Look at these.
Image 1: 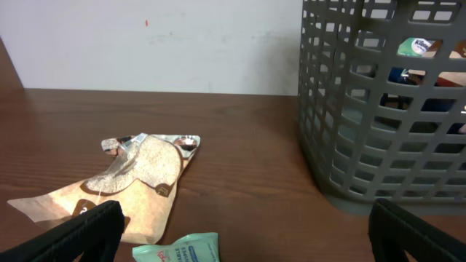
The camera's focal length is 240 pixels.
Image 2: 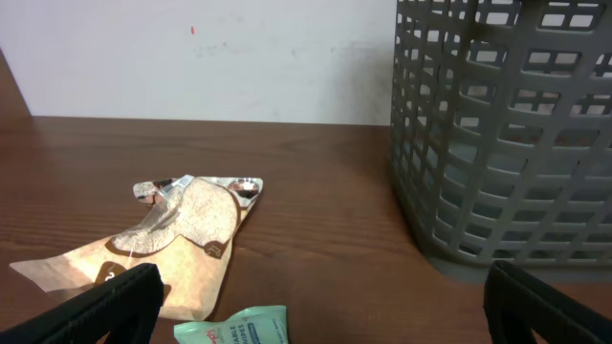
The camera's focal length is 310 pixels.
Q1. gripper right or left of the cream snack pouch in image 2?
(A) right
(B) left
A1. (A) right

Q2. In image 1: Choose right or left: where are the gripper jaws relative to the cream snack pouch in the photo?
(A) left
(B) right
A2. (B) right

